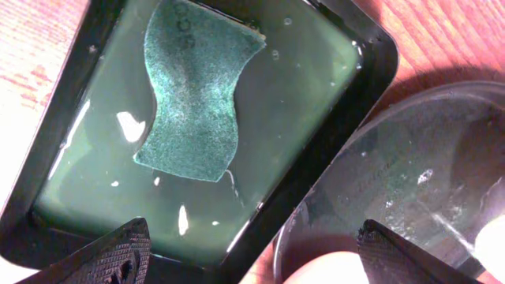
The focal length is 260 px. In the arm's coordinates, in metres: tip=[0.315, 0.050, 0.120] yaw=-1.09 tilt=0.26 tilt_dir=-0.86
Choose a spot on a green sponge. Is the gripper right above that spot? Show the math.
Green sponge: pixel (200, 47)
Spot straight below the gripper: (214, 125)
Offset right in the picture ≈ -0.006 m
Offset up in the picture ≈ 0.060 m
Picture right, in the arm's axes = (cos(yaw), sin(yaw)) = (cos(-1.09), sin(-1.09)) = (0.462, -0.887)
Picture up, in the arm's axes = (-sin(yaw), cos(yaw)) = (0.887, 0.462)
Move = offset right * picture right + offset up * picture up = -0.006 * (0.462, -0.887) + 0.060 * (0.887, 0.462) = (0.050, 0.033) m
New position = tip + move = (0.315, 0.050) + (0.050, 0.033) = (0.365, 0.083) m
Distance to move = sqrt(0.050^2 + 0.033^2) = 0.060 m
Lined up (within 0.02 m)? 0.060 >= 0.02, so no
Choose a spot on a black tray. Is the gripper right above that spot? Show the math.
Black tray: pixel (35, 244)
Spot straight below the gripper: (214, 125)
Offset right in the picture ≈ -0.140 m
Offset up in the picture ≈ -0.079 m
Picture right, in the arm's axes = (cos(yaw), sin(yaw)) = (cos(-1.09), sin(-1.09)) = (0.462, -0.887)
Picture up, in the arm's axes = (-sin(yaw), cos(yaw)) = (0.887, 0.462)
Move = offset right * picture right + offset up * picture up = -0.140 * (0.462, -0.887) + (-0.079) * (0.887, 0.462) = (-0.135, 0.088) m
New position = tip + move = (0.315, 0.050) + (-0.135, 0.088) = (0.180, 0.138) m
Distance to move = sqrt((-0.135)^2 + 0.088^2) = 0.161 m
Lined up (within 0.02 m)? 0.161 >= 0.02, so no
